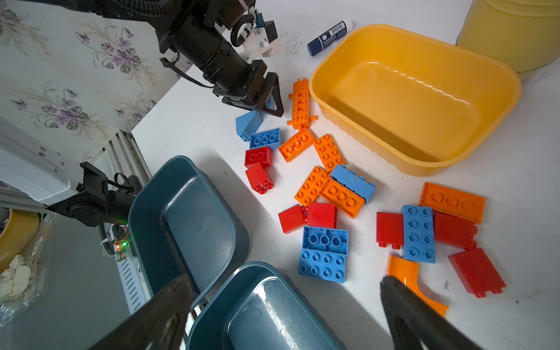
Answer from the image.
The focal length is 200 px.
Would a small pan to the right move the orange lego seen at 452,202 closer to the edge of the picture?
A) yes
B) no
B)
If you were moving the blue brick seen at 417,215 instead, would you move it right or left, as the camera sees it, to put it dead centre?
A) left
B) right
A)
